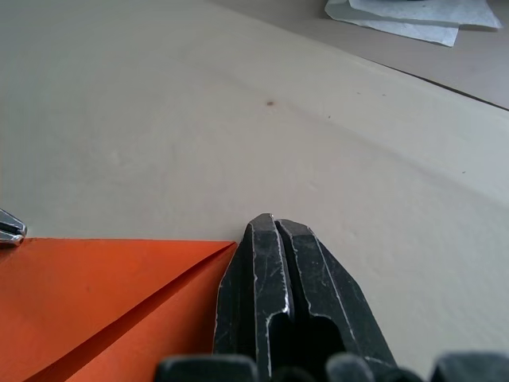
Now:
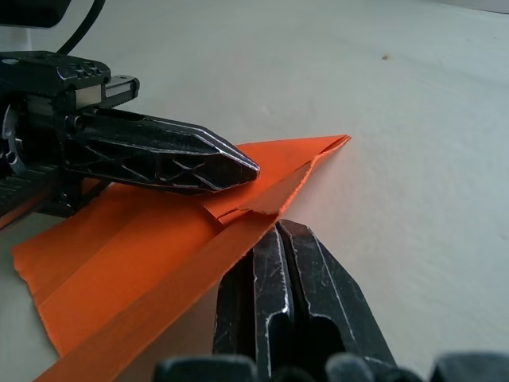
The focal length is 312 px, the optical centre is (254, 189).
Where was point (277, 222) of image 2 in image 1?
on the gripper
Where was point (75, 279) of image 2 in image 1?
out of view
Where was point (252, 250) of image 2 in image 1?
on the gripper
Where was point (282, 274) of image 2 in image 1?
on the gripper
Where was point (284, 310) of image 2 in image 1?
on the gripper
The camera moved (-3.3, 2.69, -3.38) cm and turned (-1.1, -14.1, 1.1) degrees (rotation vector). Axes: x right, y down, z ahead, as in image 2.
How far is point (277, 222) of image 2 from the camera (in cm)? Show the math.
Same point in image 1: it moves with the camera, so can't triangulate
Depth: about 8.8 cm
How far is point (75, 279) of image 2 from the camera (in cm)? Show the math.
Same point in image 1: out of view, so can't triangulate
Depth: about 12.1 cm
